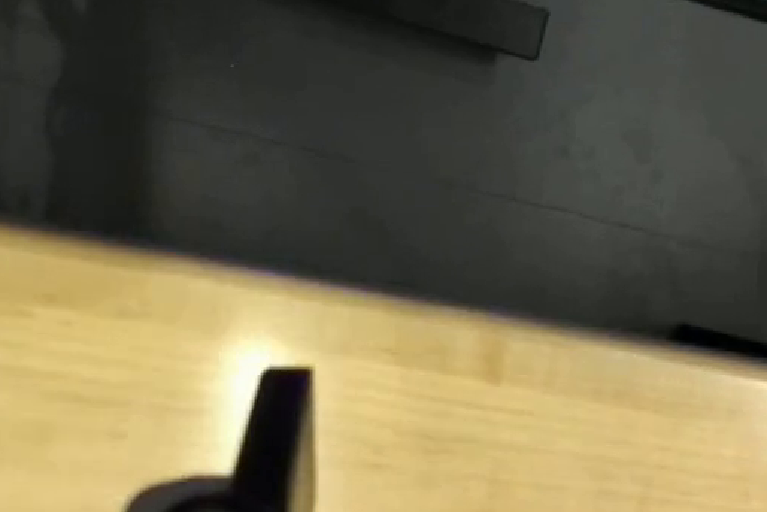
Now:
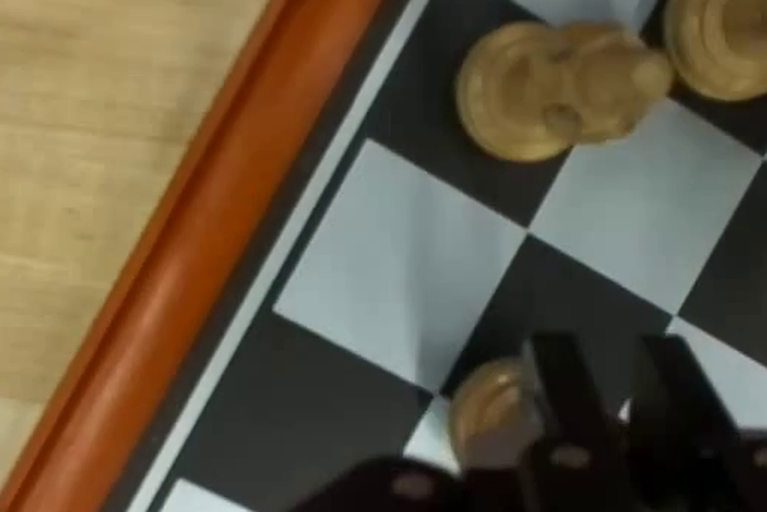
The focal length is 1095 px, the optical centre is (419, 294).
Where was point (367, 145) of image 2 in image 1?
out of view
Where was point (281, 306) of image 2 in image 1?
out of view
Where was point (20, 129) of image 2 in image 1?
out of view
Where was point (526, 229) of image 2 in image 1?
out of view
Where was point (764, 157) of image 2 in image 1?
out of view
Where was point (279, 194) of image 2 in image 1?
out of view
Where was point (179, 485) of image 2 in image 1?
out of view
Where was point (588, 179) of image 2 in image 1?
out of view
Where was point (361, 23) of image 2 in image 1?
out of view
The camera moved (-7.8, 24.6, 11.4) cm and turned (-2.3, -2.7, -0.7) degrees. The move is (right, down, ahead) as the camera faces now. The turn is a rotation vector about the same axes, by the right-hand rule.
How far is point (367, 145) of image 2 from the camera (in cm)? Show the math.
Same point in image 1: out of view, so can't triangulate
Depth by eye ≈ 22.4 cm
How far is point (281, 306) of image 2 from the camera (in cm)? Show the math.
Same point in image 1: out of view, so can't triangulate
Depth by eye ≈ 22.4 cm
